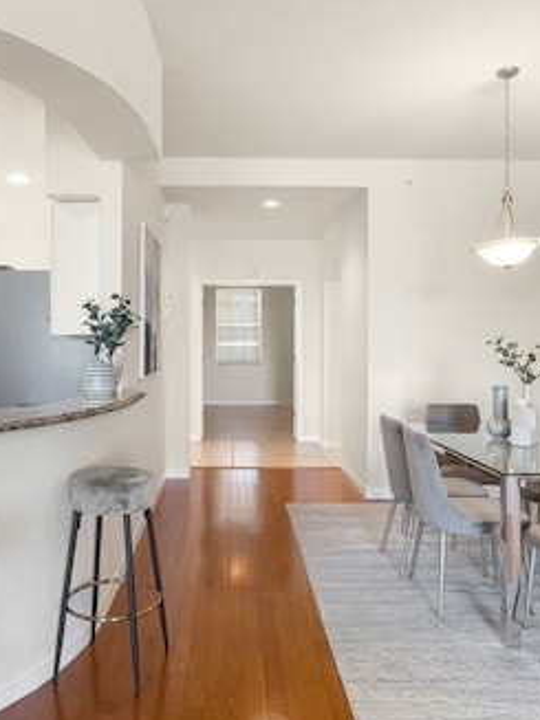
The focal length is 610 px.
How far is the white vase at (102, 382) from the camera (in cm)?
284.0
